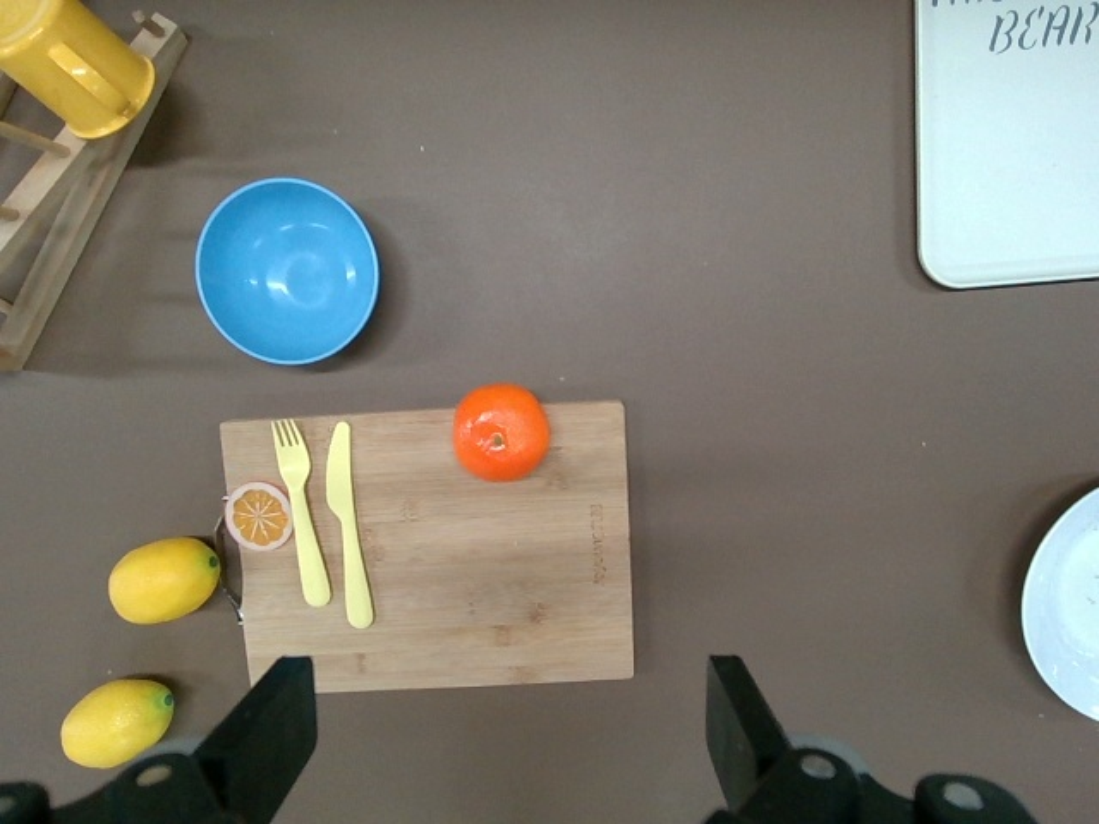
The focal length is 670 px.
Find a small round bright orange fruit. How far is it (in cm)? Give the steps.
Position in the image: (502, 428)
Edges: (501, 383), (501, 481)
Apparent size = 481 - 383 = 98 px
Actual size ≈ 7.3 cm
Depth = focal length * actual size / apparent size = 670 * 7.3 / 98 = 49.9 cm
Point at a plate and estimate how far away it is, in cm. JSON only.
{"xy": [1062, 575], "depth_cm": 56.2}
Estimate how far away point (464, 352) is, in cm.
54.6
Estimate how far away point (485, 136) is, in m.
0.526
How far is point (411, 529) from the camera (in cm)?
54.9
